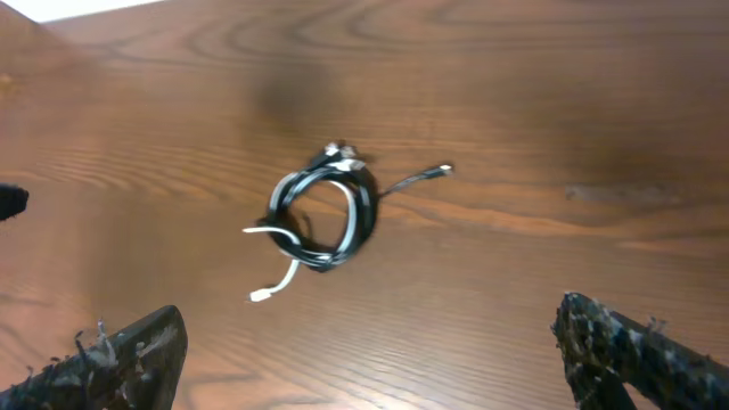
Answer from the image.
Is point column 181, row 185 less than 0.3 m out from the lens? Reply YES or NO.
NO

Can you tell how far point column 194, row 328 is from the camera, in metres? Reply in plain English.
The depth of point column 194, row 328 is 0.431 m.

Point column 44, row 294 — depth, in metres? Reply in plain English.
The distance between the lens and point column 44, row 294 is 0.546 m.

